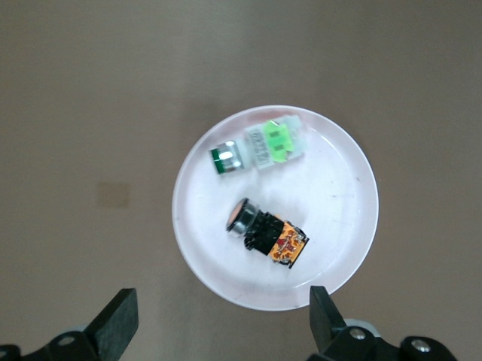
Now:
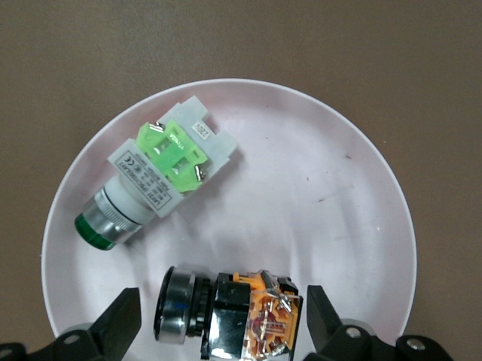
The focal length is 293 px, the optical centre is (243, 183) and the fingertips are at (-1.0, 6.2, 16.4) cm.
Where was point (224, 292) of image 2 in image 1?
[271, 220]
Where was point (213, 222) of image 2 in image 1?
[273, 184]
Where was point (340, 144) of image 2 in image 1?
[357, 171]
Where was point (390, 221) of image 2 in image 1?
[365, 222]
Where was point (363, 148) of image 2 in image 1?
[368, 177]
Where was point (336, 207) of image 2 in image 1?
[340, 204]
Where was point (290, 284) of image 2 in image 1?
[302, 231]
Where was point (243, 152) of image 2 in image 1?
[305, 153]
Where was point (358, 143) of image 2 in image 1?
[367, 174]
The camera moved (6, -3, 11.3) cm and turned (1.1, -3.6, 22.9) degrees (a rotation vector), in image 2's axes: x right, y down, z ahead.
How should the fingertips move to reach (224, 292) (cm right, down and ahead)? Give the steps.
Same point in image 1: (271, 220)
Lens distortion: small
With the camera's turn undone = (271, 220) rotated by (-1.1, 3.6, -22.9) degrees = (303, 208)
Shift in y = 208 − 292 = -84 px
Pixels from centre = 208 − 183 = 25 px
Depth = (focal length × move down − pixels from centre × move ahead) ÷ shift = (293 × (-3) − 25 × 11.3) ÷ (-84) = (-879 − 282.5) ÷ (-84) = -1161.5 ÷ (-84) = 13.8 cm
Right of the camera = (x − centre x) × depth ÷ focal length = (224 − 243) × 13.8 ÷ 293 = -0.9 cm
Down from the camera = (y − centre y) × depth ÷ focal length = (292 − 183) × 13.8 ÷ 293 = 5.1 cm
From the fingertips = (right, down, depth) − fingertips = (-0.9, 5.1, 13.8) − (-1.0, 6.2, 16.4) = (0.1, -1.1, -2.6) cm
Would closing now pinch that exact spot? maybe
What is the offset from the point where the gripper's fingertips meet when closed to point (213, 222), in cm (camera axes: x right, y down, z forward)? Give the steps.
Same point in image 1: (273, 184)
Lens distortion: small
With the camera's turn undone = (273, 184) rotated by (-1.1, 3.6, -22.9) degrees = (290, 174)
Shift in x = 290 − 213 = 77 px
Pixels from centre = 290 − 243 = 47 px
Depth = (focal length × move right − pixels from centre × move ahead) ÷ shift = (293 × 6 − 47 × 11.3) ÷ 77 = (1758 − 531.1) ÷ 77 = 1226.9 ÷ 77 = 15.9 cm
Right of the camera = (x − centre x) × depth ÷ focal length = (213 − 243) × 15.9 ÷ 293 = -1.6 cm
Down from the camera = (y − centre y) × depth ÷ focal length = (222 − 183) × 15.9 ÷ 293 = 2.1 cm
From the fingertips = (right, down, depth) − fingertips = (-1.6, 2.1, 15.9) − (-1.0, 6.2, 16.4) = (-0.6, -4.1, -0.5) cm
Would closing now pinch that exact spot? no
